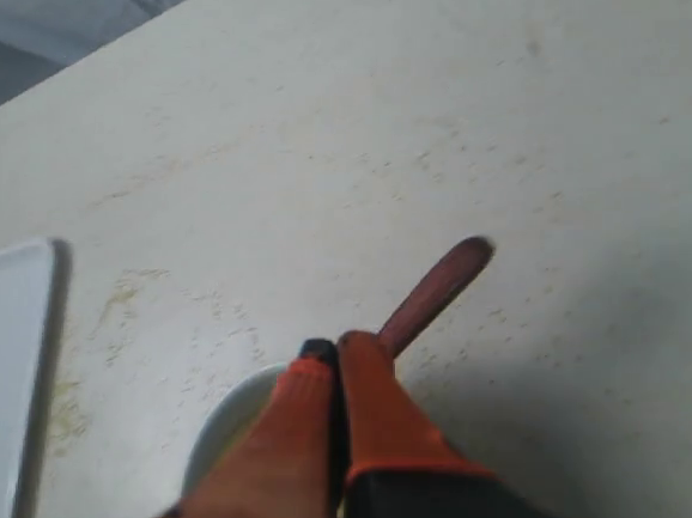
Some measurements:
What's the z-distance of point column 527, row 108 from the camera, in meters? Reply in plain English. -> That's 0.289m.
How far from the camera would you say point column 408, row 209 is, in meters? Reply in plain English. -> It's about 0.310m away.
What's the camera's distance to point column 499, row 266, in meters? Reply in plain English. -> Roughly 0.274m from the viewpoint.
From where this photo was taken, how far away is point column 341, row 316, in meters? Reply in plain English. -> Roughly 0.313m from the viewpoint.
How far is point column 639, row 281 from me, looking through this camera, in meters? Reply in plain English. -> 0.241m from the camera.
